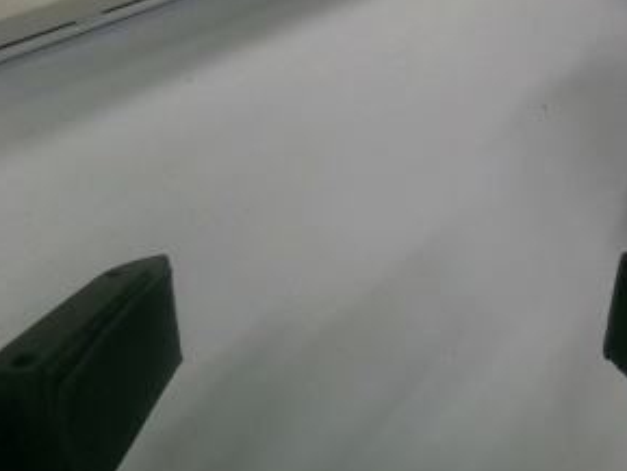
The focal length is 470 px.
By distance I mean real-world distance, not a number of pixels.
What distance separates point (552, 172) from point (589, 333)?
2.44 inches

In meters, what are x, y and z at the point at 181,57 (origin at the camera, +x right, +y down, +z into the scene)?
(-0.050, -0.068, 0.185)

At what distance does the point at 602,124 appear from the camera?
18.5 centimetres

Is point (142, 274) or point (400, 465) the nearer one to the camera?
point (142, 274)

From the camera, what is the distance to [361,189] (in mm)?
162

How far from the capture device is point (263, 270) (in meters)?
0.14

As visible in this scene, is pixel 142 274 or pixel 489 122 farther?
pixel 489 122

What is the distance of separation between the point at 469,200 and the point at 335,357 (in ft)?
0.24

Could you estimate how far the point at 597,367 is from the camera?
0.452ft

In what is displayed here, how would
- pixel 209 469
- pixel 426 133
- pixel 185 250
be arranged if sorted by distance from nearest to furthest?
pixel 209 469, pixel 185 250, pixel 426 133

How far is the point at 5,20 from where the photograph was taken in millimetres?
170

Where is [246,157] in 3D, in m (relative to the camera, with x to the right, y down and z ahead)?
(-0.023, -0.027, 0.165)

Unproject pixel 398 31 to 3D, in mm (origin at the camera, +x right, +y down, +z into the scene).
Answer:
(37, -88, 202)

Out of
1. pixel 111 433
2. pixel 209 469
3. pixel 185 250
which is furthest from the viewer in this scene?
pixel 185 250

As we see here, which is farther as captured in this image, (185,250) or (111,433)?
(185,250)

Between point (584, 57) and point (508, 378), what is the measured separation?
0.15m

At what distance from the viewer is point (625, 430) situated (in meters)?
0.13

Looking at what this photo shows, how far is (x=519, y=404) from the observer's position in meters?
0.13

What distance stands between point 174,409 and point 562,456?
0.352ft

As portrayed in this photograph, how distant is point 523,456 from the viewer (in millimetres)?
125

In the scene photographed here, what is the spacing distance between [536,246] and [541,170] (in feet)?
0.11

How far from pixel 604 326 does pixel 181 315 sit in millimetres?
131

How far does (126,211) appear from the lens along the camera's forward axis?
0.15 metres
